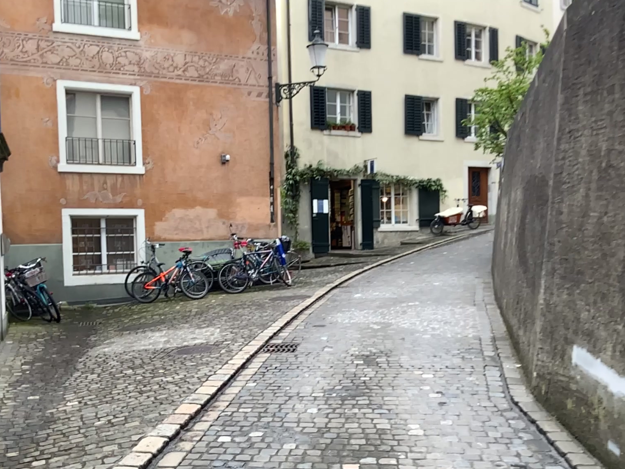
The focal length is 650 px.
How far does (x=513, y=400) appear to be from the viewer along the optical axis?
4745 millimetres

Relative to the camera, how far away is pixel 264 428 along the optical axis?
166 inches

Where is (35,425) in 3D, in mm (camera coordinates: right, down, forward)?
(-1918, 1323, 4408)

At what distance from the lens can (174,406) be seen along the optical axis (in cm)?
464

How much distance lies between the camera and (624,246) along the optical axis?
12.1 ft

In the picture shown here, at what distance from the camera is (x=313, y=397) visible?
16.1 feet

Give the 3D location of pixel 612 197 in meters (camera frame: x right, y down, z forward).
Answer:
(1.74, -0.21, 3.91)

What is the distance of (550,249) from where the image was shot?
196 inches

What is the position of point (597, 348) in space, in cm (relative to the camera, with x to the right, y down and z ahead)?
(167, 67, 392)

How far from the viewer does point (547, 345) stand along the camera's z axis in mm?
4785

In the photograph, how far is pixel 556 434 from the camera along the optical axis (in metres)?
4.05

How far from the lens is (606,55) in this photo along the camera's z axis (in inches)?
166
